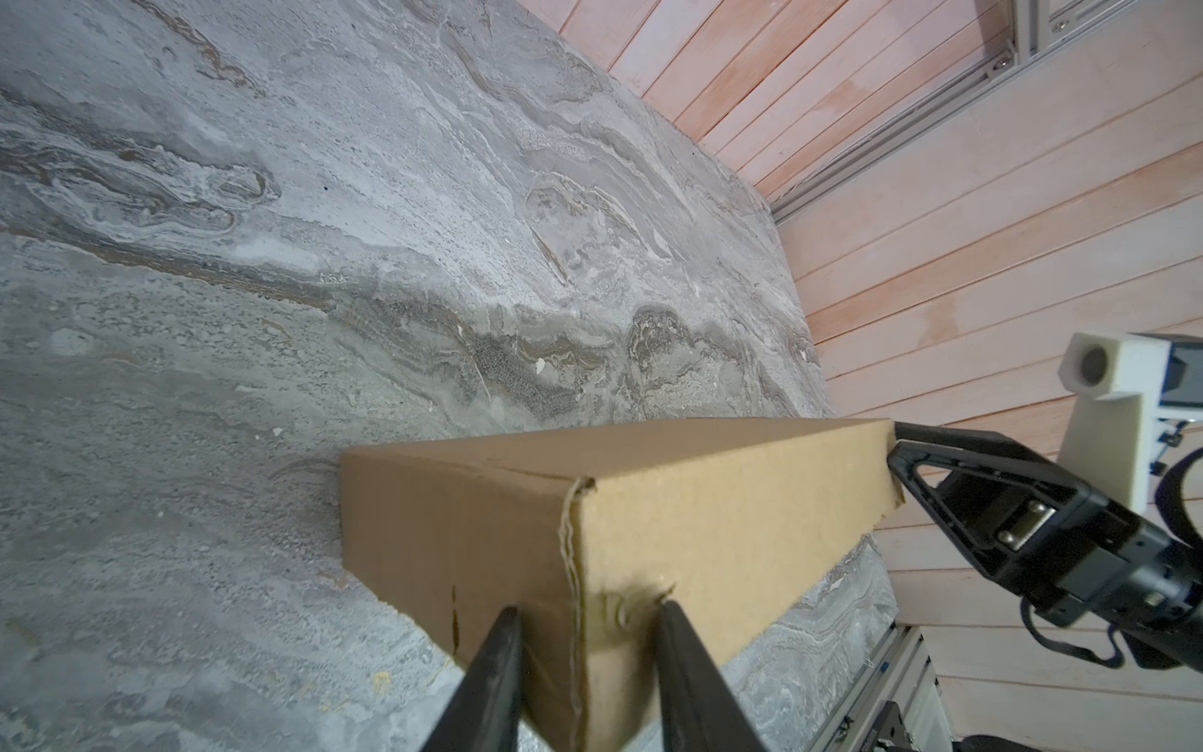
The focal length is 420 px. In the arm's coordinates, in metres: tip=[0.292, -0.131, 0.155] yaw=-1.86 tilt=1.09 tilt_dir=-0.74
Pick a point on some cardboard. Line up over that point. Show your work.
Cardboard: at (578, 523)
Going straight down, the gripper lands at: (585, 632)
Error right in the picture ≈ -0.017 m
Error up in the picture ≈ 0.018 m
Picture right, in the arm's axes = (cos(yaw), sin(yaw)) = (cos(-1.86), sin(-1.86)) = (-0.285, -0.958)
Picture up, in the arm's axes = (-sin(yaw), cos(yaw)) = (0.958, -0.285)
Move = error right × picture right + error up × picture up = -0.017 × (-0.285, -0.958) + 0.018 × (0.958, -0.285) = (0.022, 0.011) m
Target = tip + move = (0.292, -0.131) + (0.022, 0.011) = (0.314, -0.120) m
Distance to move = √(0.022² + 0.011²) = 0.025 m
Already lined up (within 0.02 m)? 0.025 ≥ 0.02, so no
